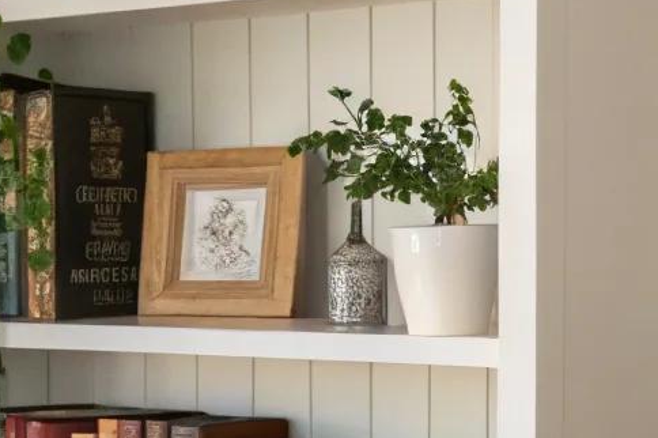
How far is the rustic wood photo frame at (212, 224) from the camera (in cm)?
256.6
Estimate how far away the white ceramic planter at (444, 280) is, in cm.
216.4
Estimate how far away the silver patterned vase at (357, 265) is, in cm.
235.4
